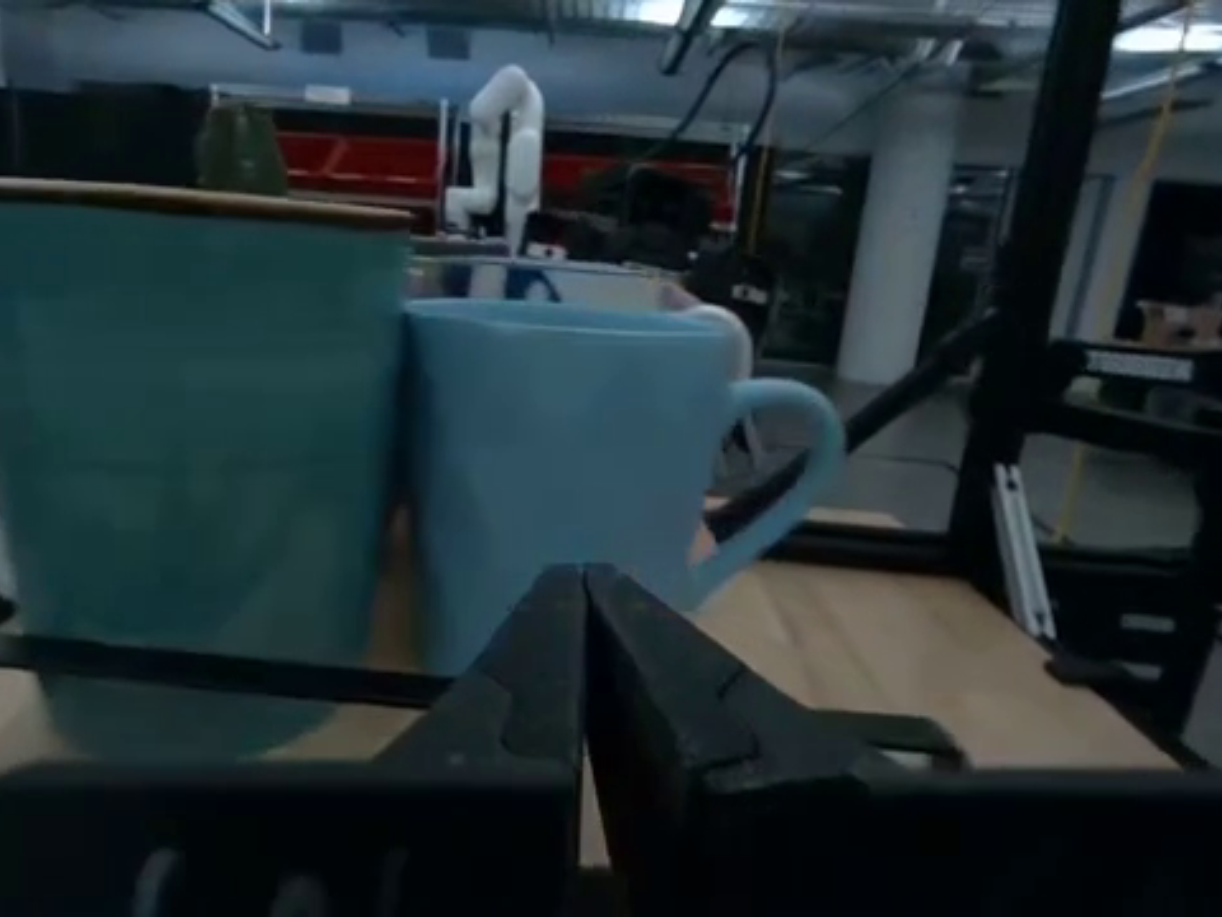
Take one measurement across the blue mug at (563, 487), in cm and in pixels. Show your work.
True size: about 11.1 cm
Endpoints: (406, 487), (826, 487)
Size in the image = 826 - 406 = 420 px
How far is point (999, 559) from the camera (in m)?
0.71
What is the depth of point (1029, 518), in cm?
70.7
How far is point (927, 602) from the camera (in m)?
0.69
